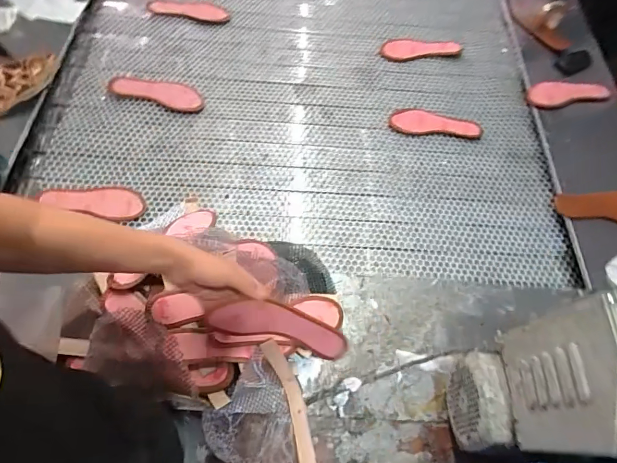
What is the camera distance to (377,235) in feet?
2.814

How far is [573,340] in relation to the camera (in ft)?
1.380

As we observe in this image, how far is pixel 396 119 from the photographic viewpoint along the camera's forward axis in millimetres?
994

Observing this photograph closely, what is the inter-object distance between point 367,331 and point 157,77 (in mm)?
813

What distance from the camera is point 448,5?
3.875 ft

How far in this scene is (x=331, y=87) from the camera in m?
1.041

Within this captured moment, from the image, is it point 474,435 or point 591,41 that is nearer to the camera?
point 474,435

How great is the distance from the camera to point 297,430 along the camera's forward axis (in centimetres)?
61.8

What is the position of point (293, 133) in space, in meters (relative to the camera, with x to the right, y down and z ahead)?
(-0.038, -0.241, 0.975)

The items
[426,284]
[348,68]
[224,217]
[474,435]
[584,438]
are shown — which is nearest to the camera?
[584,438]

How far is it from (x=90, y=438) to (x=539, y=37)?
139.6 centimetres

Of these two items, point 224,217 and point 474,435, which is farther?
point 224,217

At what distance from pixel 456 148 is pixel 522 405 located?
642 millimetres

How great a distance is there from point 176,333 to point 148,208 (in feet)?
1.133

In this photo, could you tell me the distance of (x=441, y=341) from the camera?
2.380 feet

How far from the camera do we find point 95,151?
0.896 m

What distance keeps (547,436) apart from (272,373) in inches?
14.79

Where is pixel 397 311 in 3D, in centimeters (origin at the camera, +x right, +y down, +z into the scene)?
(16.7, 15.0, 74.7)

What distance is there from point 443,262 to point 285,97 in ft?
1.847

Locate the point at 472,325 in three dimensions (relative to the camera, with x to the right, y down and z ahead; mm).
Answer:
(307, 174, 740)

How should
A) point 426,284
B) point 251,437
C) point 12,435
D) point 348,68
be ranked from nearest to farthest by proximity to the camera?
point 12,435 < point 251,437 < point 426,284 < point 348,68

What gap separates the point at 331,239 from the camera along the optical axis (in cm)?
85.3

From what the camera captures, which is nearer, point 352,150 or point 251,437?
point 251,437
